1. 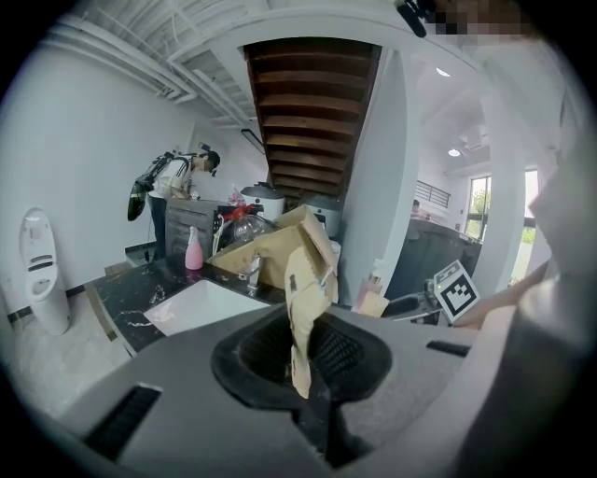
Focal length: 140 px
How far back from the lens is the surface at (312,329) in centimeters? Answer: 8
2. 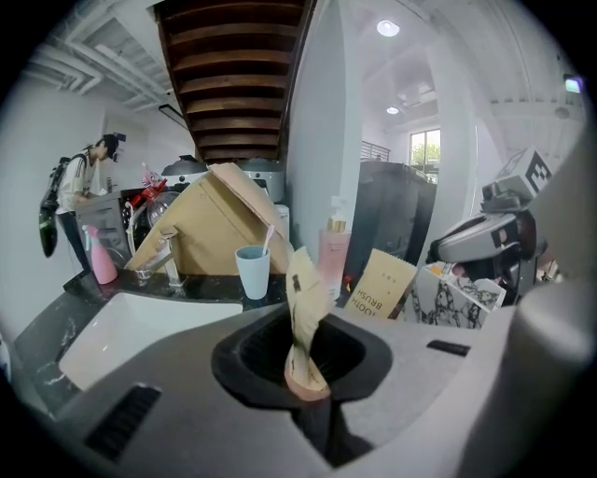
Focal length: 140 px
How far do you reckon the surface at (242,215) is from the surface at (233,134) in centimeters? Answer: 220
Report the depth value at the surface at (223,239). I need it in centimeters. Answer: 36
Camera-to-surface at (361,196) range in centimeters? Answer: 79
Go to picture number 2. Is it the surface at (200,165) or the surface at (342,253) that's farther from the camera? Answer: surface at (200,165)
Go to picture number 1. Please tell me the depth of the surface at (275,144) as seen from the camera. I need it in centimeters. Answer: 192
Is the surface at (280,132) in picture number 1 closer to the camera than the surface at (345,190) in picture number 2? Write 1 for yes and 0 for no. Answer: 0
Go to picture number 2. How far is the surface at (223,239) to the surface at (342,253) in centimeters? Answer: 31
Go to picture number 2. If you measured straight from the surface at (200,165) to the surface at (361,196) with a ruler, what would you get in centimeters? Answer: 144
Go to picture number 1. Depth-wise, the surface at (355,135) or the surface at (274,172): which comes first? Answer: surface at (355,135)
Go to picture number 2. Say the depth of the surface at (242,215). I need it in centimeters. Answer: 35
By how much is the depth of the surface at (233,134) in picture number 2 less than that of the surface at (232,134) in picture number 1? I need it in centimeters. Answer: 95
